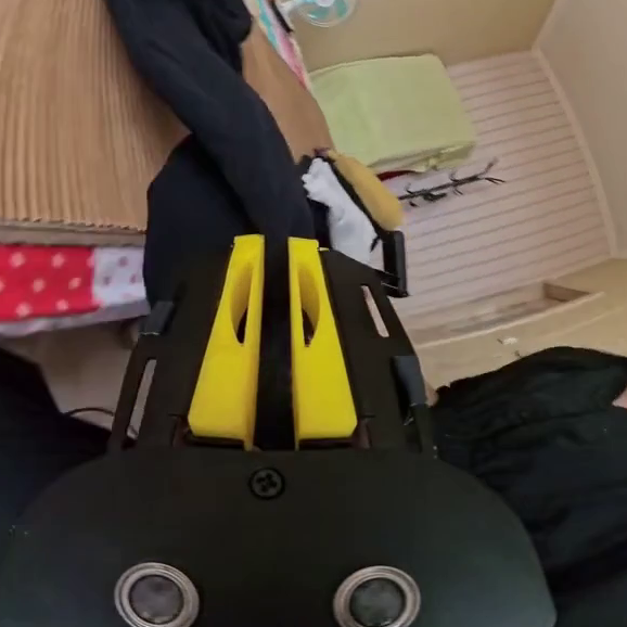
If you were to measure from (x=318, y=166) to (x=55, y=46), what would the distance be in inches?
26.92

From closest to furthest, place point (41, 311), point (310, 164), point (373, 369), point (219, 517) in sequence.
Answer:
point (219, 517), point (373, 369), point (41, 311), point (310, 164)

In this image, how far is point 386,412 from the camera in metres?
0.072

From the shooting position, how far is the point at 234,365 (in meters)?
0.076

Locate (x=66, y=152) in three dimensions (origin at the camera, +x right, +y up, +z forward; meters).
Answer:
(-0.161, 0.097, 0.138)

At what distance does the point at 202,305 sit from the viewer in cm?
8.7

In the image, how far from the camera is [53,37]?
0.108 metres

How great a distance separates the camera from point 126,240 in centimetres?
18.9

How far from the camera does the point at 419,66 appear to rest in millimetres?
1679

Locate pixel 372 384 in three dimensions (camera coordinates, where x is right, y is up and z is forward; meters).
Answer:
(0.015, -0.018, 0.077)

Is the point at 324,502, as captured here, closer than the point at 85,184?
Yes

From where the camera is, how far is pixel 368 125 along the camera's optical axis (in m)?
1.790

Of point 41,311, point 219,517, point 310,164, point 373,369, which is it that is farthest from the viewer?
point 310,164

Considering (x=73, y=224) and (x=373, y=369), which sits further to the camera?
(x=73, y=224)

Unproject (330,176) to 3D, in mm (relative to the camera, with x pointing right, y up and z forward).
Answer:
(51, 368, 773)

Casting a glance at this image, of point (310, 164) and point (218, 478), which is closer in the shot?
point (218, 478)

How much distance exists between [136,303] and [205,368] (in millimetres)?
190

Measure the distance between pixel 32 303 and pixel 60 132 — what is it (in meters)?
0.113

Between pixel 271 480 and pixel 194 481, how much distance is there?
0.57 inches

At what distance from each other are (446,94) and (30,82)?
2.442 metres

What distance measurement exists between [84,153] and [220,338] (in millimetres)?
186

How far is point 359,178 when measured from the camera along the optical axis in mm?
845

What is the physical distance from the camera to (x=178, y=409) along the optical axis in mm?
66
